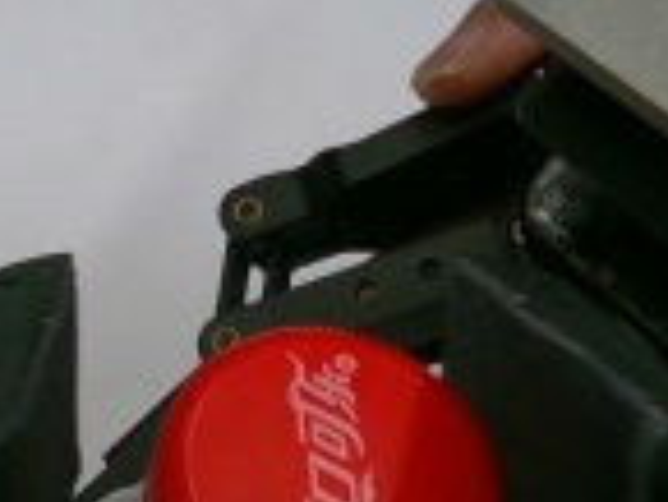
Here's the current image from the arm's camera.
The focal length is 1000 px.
### Tell me the distance from the viewpoint to the spot at [237, 43]. I need it in mm.
426 mm

### Now find how far the spot at [628, 426] is from the spot at [232, 375]. I need it in mm.
34 mm

### How far is the spot at [578, 329] from the spot at [568, 453], in mm?
12 mm

### How much distance separates the camera from the spot at [568, 453], in mm?
91 mm

### camera to the spot at [578, 329] distance pls
I need it in mm.
97 mm

